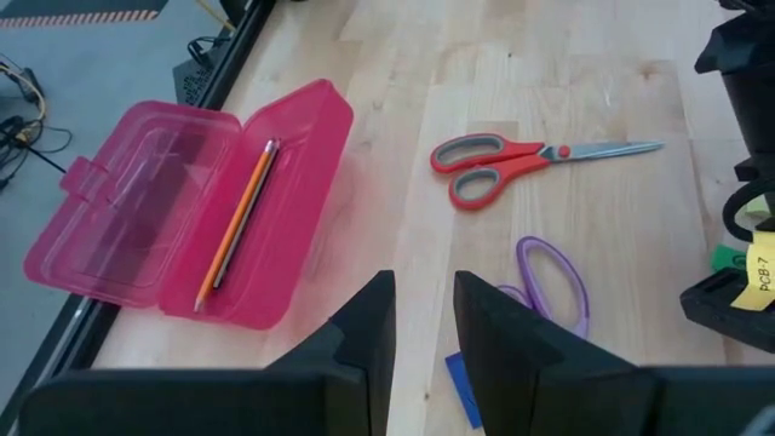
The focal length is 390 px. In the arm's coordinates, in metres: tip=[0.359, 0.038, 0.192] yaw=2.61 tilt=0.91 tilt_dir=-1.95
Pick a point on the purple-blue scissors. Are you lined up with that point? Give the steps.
Purple-blue scissors: pixel (537, 297)
Where the gripper would land if lowered vertically: (459, 392)
Gap right in the picture ≈ 0.062 m
Gap up in the picture ≈ 0.062 m
Picture right, in the arm's axes = (cos(yaw), sin(yaw)) = (cos(2.61), sin(2.61)) = (-0.862, 0.507)
Picture up, in the arm's axes = (-sin(yaw), cos(yaw)) = (-0.507, -0.862)
Move = gap right × picture right + gap up × picture up = 0.062 × (-0.862, 0.507) + 0.062 × (-0.507, -0.862) = (-0.085, -0.022) m
New position = tip + move = (0.359, 0.038) + (-0.085, -0.022) = (0.274, 0.016) m
Length of the move = √((-0.085)² + (-0.022)²) = 0.088 m
Lined up (within 0.02 m)? 0.088 ≥ 0.02, so no
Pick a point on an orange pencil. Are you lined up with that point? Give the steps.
Orange pencil: pixel (227, 246)
Where the gripper would land if lowered vertically: (459, 392)
Gap right in the picture ≈ -0.198 m
Gap up in the picture ≈ 0.127 m
Picture right, in the arm's axes = (cos(yaw), sin(yaw)) = (cos(2.61), sin(2.61)) = (-0.862, 0.507)
Picture up, in the arm's axes = (-sin(yaw), cos(yaw)) = (-0.507, -0.862)
Move = gap right × picture right + gap up × picture up = -0.198 × (-0.862, 0.507) + 0.127 × (-0.507, -0.862) = (0.106, -0.210) m
New position = tip + move = (0.359, 0.038) + (0.106, -0.210) = (0.465, -0.172) m
Length of the move = √(0.106² + (-0.210)²) = 0.235 m
Lined up (within 0.02 m)? 0.235 ≥ 0.02, so no
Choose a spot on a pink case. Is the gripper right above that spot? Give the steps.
Pink case: pixel (125, 247)
Where the gripper would land if lowered vertically: (459, 392)
Gap right in the picture ≈ -0.310 m
Gap up in the picture ≈ 0.137 m
Picture right, in the arm's axes = (cos(yaw), sin(yaw)) = (cos(2.61), sin(2.61)) = (-0.862, 0.507)
Picture up, in the arm's axes = (-sin(yaw), cos(yaw)) = (-0.507, -0.862)
Move = gap right × picture right + gap up × picture up = -0.310 × (-0.862, 0.507) + 0.137 × (-0.507, -0.862) = (0.198, -0.275) m
New position = tip + move = (0.359, 0.038) + (0.198, -0.275) = (0.557, -0.237) m
Length of the move = √(0.198² + (-0.275)²) = 0.339 m
Lined up (within 0.02 m)? 0.339 ≥ 0.02, so no
